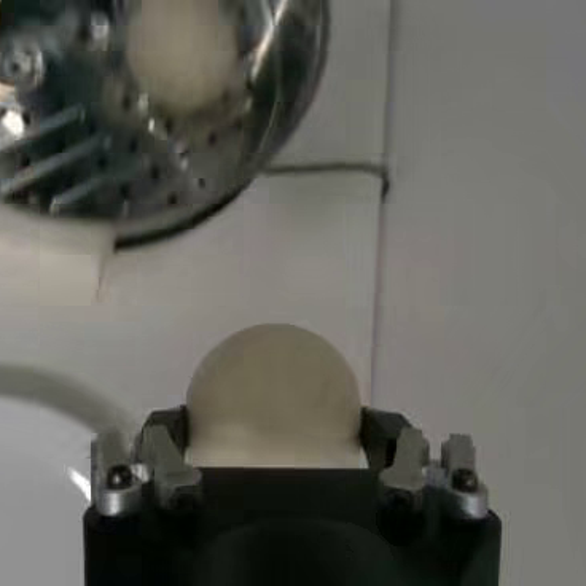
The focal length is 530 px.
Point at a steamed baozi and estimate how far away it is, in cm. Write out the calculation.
Location: (274, 397)
Edges: (187, 395), (359, 395)
Size in pixels = 359 - 187 = 172 px
Real size: about 7.4 cm
Distance from the camera = focal length * real size / size in pixels = 530 * 7.4 / 172 = 22.8 cm
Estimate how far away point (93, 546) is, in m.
0.134
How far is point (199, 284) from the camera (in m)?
0.507
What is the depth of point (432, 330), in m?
0.581
